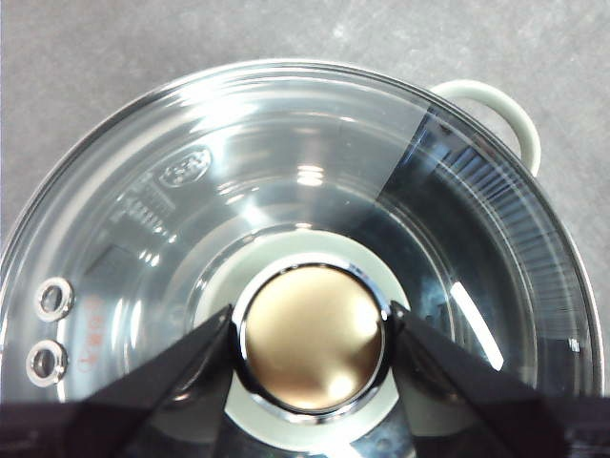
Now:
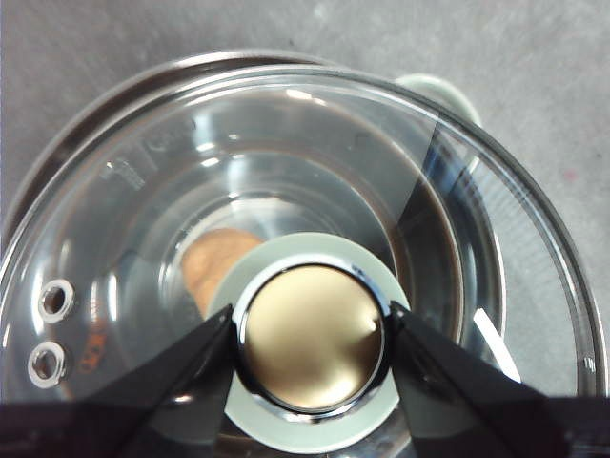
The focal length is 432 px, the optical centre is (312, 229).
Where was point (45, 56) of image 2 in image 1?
[61, 100]
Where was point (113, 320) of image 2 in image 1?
hidden
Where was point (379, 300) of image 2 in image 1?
moved
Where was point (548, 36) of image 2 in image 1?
[590, 36]
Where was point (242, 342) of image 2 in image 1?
moved
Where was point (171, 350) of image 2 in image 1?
on the gripper
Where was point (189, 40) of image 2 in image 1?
hidden
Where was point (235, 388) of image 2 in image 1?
moved
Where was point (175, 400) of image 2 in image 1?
on the gripper
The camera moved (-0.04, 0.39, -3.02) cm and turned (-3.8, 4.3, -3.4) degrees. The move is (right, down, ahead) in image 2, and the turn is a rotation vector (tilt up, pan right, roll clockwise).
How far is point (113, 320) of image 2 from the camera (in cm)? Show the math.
Match in image 1: hidden, so can't triangulate
Depth ≈ 24.1 cm
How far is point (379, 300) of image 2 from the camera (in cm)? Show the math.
Match in image 1: it moved, so can't triangulate
Depth ≈ 11.5 cm
